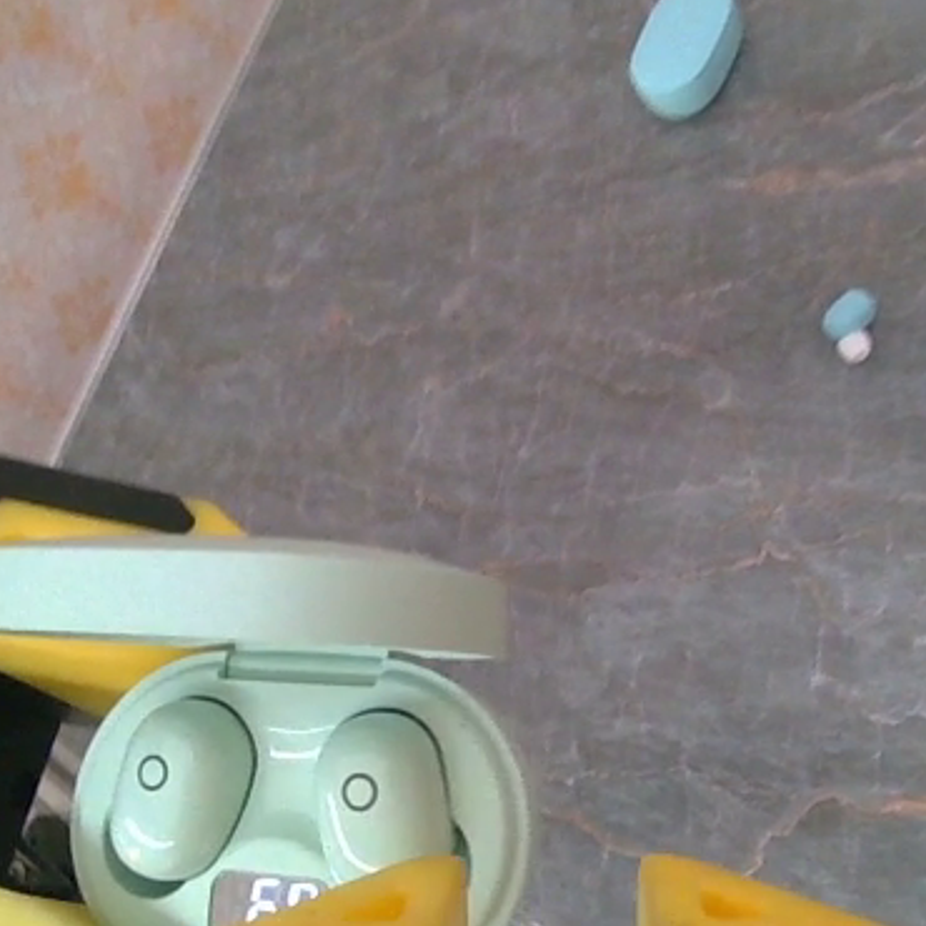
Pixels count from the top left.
### Quick one, camera's view: which side of the earbud near (181, 792) is farther from the gripper, right or left?
Left

### Would a gripper nudging the earbud near (181, 792) straight to the image's vertical midline push it right or left?
Right

### If the robot grabbed at the view's centre and missed the pale blue oval case near (686, 46), on which side of the pale blue oval case near (686, 46) did that attempt land, left or right?
Left

